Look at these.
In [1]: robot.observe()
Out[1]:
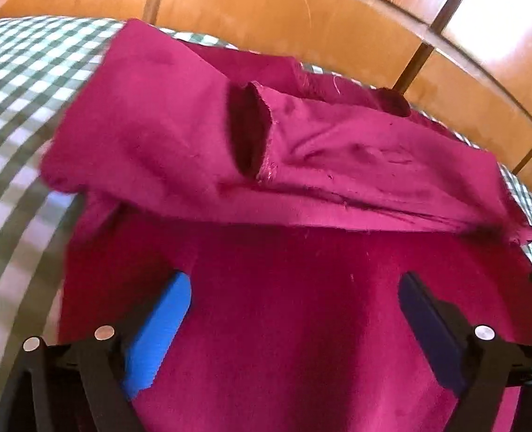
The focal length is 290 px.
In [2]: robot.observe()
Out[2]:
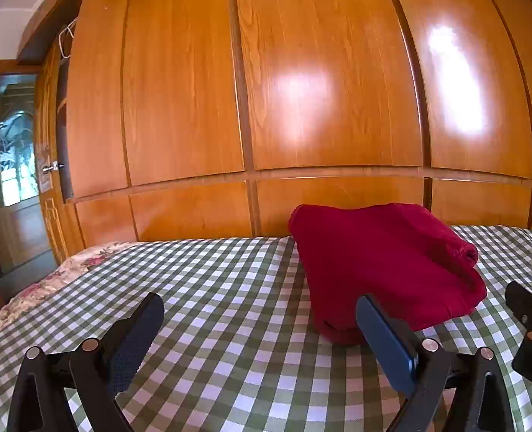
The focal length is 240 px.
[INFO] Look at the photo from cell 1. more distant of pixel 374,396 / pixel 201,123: pixel 201,123
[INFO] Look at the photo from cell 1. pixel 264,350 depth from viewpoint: 11 centimeters
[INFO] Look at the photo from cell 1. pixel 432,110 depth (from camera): 40 centimeters
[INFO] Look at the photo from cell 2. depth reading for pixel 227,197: 52 centimeters
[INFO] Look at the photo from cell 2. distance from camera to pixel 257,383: 17 centimeters
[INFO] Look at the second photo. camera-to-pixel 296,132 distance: 44 centimeters
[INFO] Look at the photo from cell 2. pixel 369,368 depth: 17 centimeters
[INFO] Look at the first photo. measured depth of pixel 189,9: 31 centimeters
